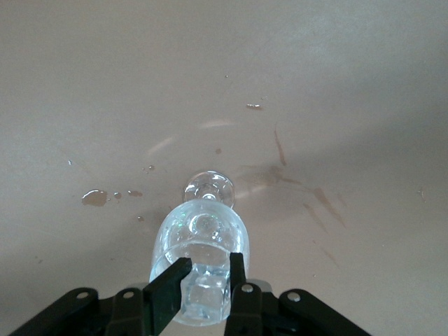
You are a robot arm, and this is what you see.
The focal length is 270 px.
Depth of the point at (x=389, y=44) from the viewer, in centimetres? Roughly 33.3 centimetres.
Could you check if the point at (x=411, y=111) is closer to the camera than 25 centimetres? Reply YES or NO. NO
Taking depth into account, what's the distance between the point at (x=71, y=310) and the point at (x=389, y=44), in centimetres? I get 40.6 centimetres.
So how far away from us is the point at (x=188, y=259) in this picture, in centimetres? Close to 15.0 centimetres.
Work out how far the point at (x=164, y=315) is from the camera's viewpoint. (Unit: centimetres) It's roughly 9.4 centimetres from the lens.
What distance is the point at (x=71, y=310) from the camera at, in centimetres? It's 9.9 centimetres away.
